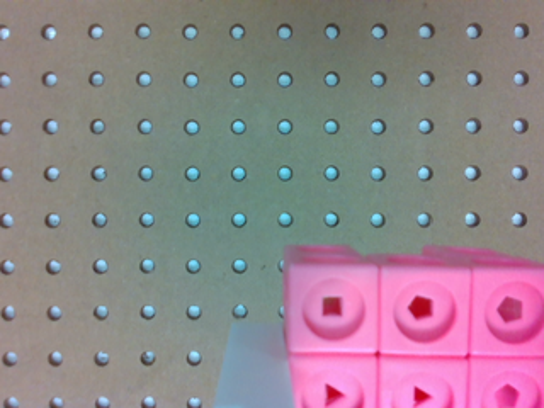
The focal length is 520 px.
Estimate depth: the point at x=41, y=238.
about 11.2 in

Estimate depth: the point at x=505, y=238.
about 11.2 in

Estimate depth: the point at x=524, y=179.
about 11.2 in

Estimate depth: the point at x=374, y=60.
about 11.1 in

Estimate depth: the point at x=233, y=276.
about 11.3 in

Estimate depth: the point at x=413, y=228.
about 11.2 in

